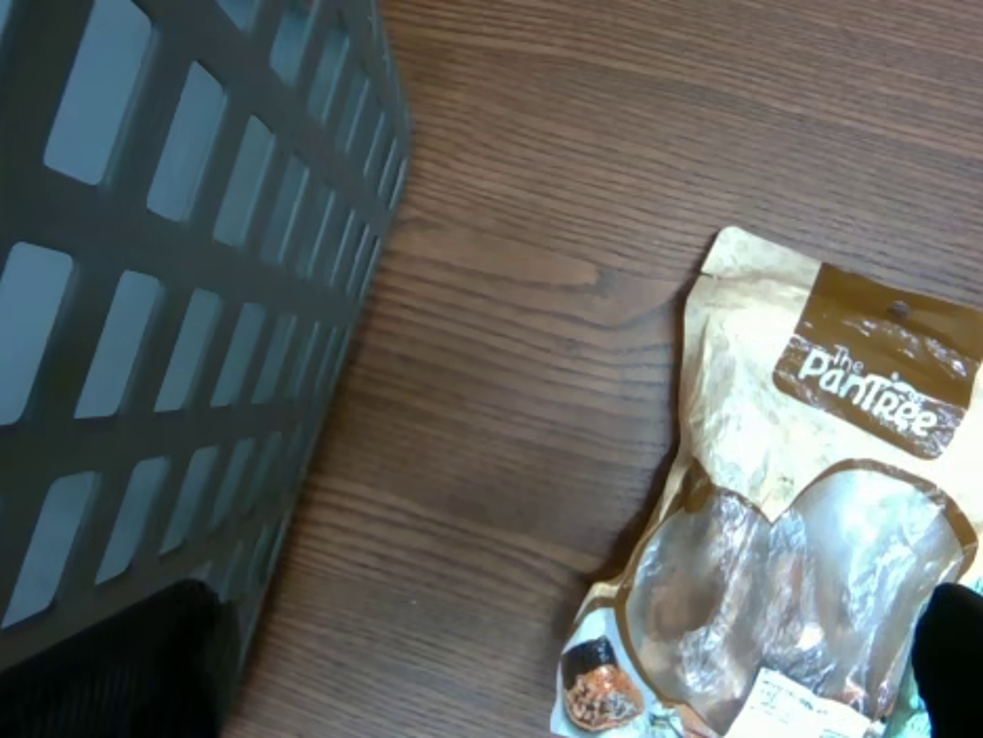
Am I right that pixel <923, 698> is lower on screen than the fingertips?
Yes.
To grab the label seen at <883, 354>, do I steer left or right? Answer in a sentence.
The label seen at <883, 354> lies to the gripper's right.
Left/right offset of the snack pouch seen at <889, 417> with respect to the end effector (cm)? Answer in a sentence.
Lining my fingers up with the snack pouch seen at <889, 417> takes a sideways move of 12.9 centimeters to the right.
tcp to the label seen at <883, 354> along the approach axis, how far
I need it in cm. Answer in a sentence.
The forward offset of the label seen at <883, 354> from the gripper's fingertips along the approach axis is 16.9 centimeters.
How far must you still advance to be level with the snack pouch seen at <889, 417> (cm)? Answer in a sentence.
Only counting the approach direction, the snack pouch seen at <889, 417> is forward of the fingertip plane by 15.6 centimeters.
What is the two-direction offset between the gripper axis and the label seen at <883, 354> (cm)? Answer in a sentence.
The alignment correction needed for the label seen at <883, 354> in the gripper's frame is 12.8 centimeters to the right and 3.4 centimeters down.
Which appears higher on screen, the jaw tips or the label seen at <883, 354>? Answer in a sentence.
In the 2D image, the label seen at <883, 354> appears higher than the jaw tips.
